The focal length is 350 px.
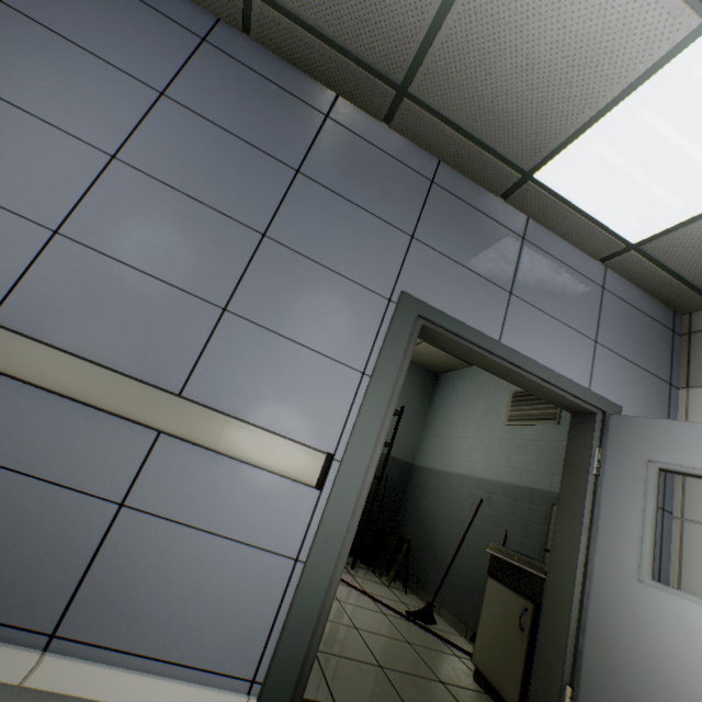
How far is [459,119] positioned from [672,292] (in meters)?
2.27

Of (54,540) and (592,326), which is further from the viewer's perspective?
(592,326)

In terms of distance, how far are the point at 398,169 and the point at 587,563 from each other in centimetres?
279

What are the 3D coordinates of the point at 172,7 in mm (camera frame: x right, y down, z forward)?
(-1048, -2023, 2064)

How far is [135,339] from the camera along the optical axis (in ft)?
5.40

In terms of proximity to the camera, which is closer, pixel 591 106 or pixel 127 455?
pixel 127 455

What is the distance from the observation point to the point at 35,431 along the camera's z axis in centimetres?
146

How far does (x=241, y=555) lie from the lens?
1604mm

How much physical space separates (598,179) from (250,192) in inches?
85.3

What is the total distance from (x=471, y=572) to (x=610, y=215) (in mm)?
3722

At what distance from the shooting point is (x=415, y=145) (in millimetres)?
2457

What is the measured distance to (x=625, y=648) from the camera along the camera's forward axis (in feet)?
6.06

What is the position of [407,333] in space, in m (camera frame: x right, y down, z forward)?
(0.34, -0.10, 2.09)

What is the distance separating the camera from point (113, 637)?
4.60ft

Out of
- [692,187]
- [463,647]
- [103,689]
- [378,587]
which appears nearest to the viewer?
[103,689]

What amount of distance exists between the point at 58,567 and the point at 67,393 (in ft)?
2.25

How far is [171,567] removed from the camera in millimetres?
1511

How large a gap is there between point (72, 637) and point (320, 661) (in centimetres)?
145

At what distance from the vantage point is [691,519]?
242cm

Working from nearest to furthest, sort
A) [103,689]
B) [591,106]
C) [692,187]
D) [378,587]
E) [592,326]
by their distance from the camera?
[103,689] → [591,106] → [692,187] → [592,326] → [378,587]

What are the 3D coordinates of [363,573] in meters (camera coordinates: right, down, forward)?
(0.17, 2.92, 4.62)

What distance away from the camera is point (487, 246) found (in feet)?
8.15

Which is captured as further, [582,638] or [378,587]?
[378,587]
